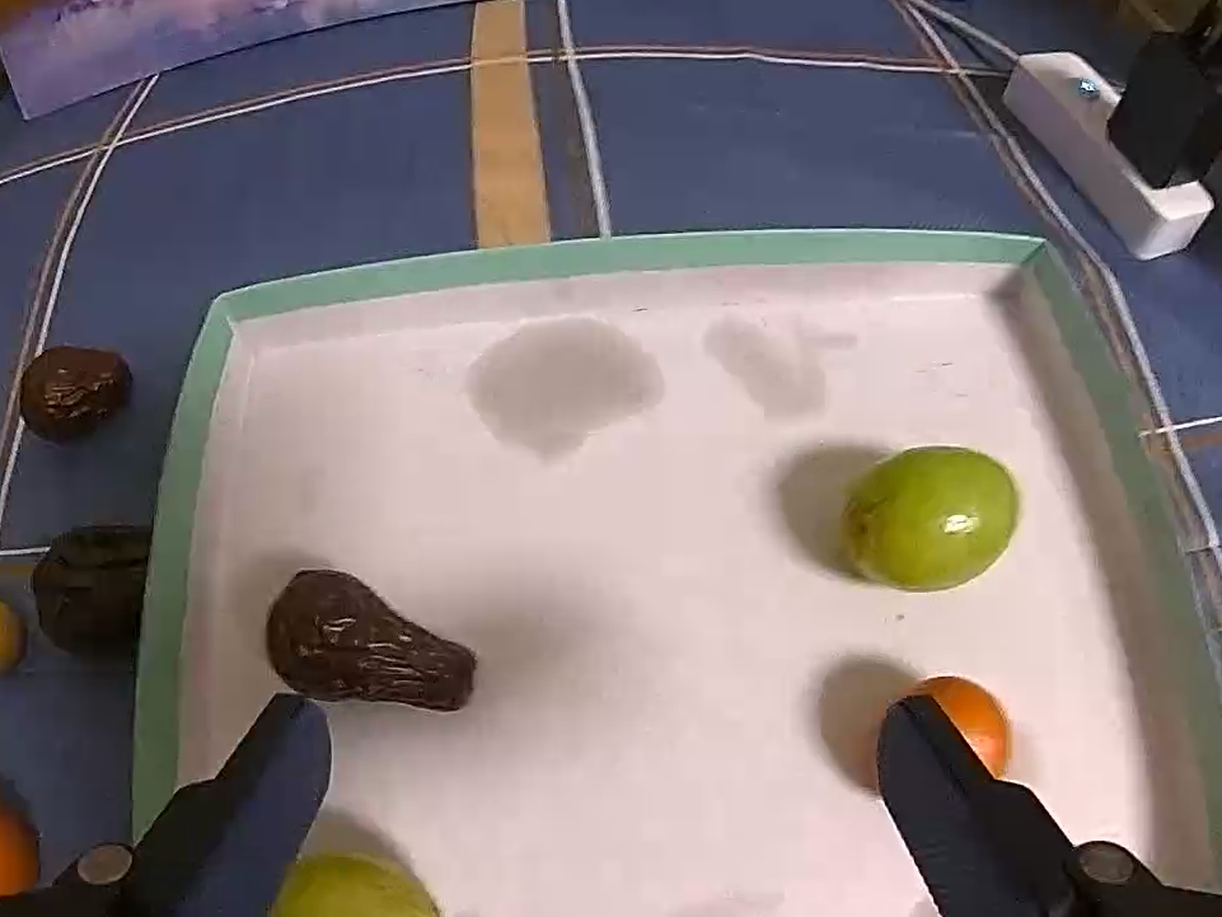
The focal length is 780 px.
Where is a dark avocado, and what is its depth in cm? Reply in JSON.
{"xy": [361, 645], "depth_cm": 17.9}
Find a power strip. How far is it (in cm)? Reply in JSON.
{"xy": [1105, 168], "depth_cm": 27.4}
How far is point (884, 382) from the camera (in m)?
0.243
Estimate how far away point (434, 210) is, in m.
0.275
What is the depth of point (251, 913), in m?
0.077
